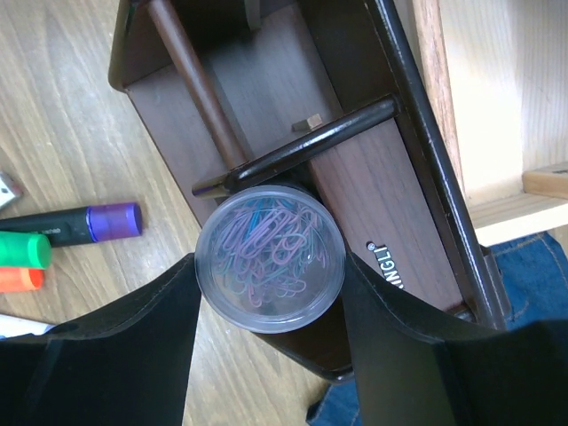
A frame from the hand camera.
the tub near 266,239 width estimate (mm) = 59
farther item, the organiser near 293,98 vs the tub near 266,239 = organiser
